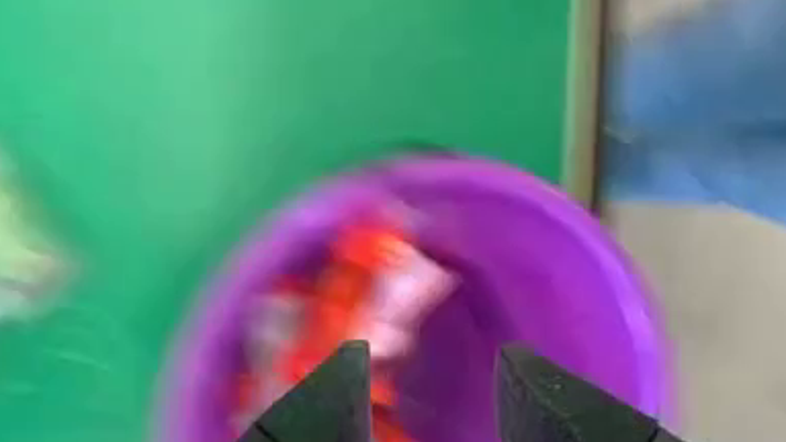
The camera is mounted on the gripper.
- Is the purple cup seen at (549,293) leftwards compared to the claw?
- no
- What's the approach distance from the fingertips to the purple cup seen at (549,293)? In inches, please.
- 5.2 inches
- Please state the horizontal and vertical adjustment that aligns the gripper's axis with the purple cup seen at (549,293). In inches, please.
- 2.1 inches right, 1.7 inches down
